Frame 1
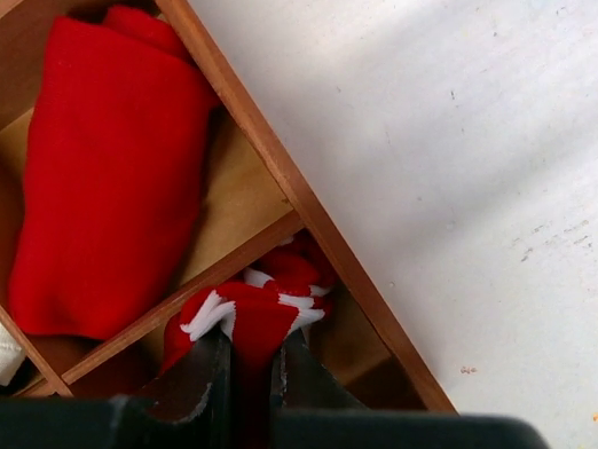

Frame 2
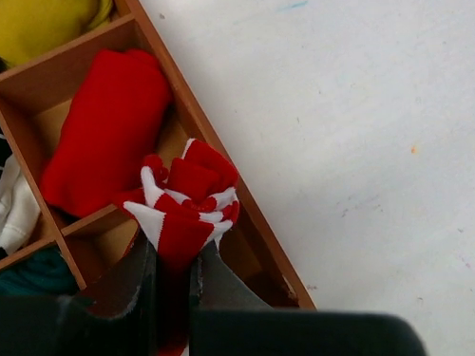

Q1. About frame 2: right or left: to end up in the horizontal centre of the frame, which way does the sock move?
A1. right

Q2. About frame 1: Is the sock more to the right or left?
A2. left

